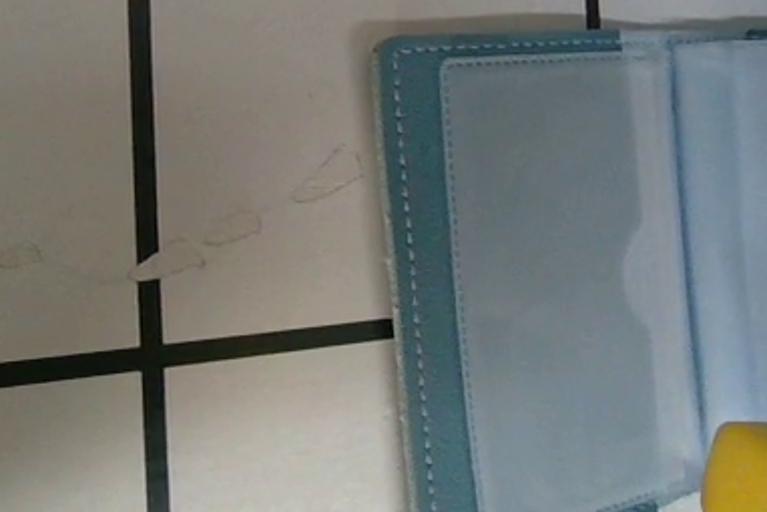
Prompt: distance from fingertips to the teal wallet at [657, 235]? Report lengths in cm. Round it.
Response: 11 centimeters

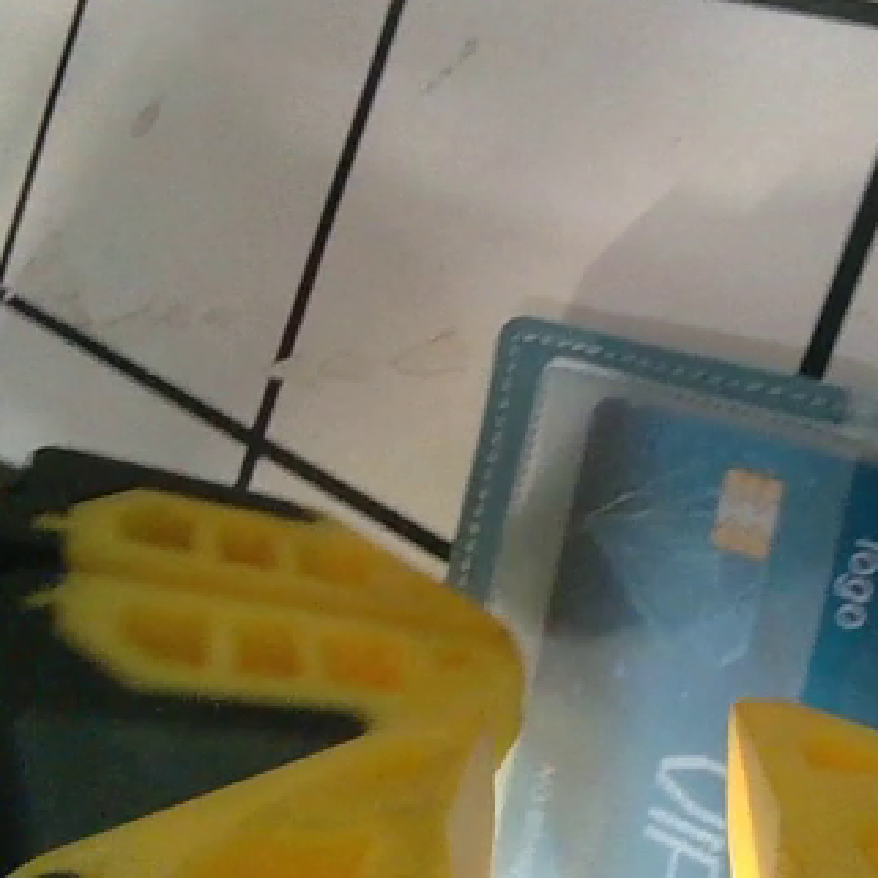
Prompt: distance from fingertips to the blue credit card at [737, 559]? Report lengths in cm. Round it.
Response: 6 centimeters

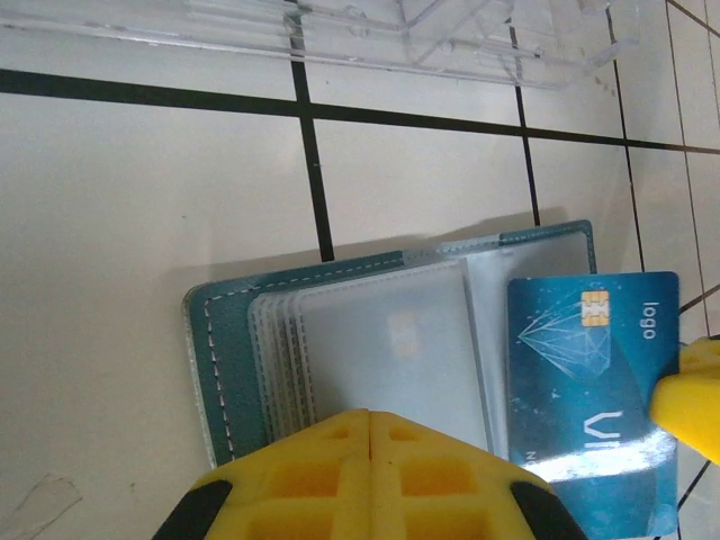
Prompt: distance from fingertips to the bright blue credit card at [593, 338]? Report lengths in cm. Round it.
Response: 8 centimeters

